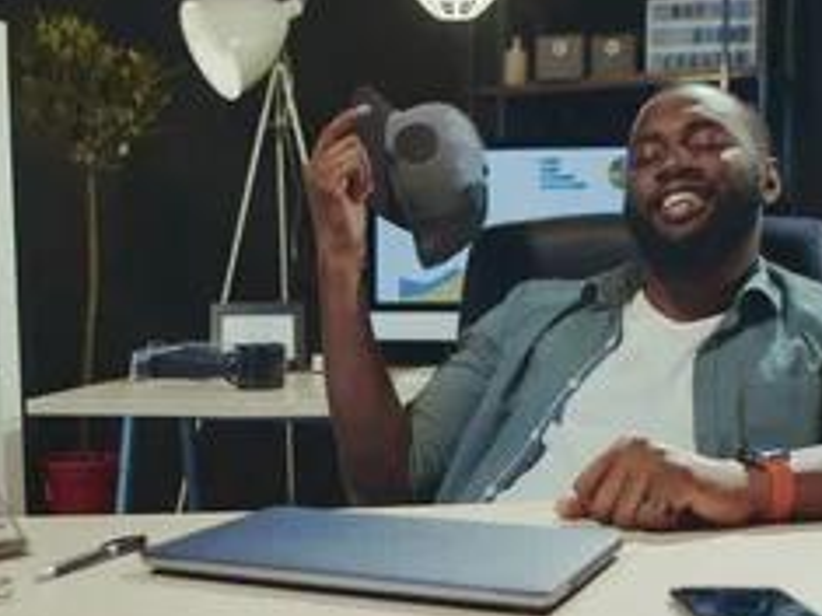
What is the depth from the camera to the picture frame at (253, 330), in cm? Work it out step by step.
Edge pixels: (210, 335), (306, 335)
Actual span parallel to the image plane ≈ 25.5 cm
Span in pixels = 306 − 210 = 96 px
Focal length ≈ 1270 px
Depth = focal length × actual span ÷ span in pixels = 1270 × 25.5 ÷ 96 = 337.3 cm
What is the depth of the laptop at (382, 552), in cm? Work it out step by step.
Edge pixels: (172, 537), (600, 574)
Actual span parallel to the image plane ≈ 33.2 cm
Span in pixels = √((600 − 172)² + (574 − 537)²) = 430 px
Depth = focal length × actual span ÷ span in pixels = 1270 × 33.2 ÷ 430 = 98.1 cm
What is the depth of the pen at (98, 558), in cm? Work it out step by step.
Edge pixels: (38, 574), (147, 539)
Actual span parallel to the image plane ≈ 9.5 cm
Span in pixels = √((147 − 38)² + (574 − 539)²) = 114 px
Depth = focal length × actual span ÷ span in pixels = 1270 × 9.5 ÷ 114 = 105.8 cm
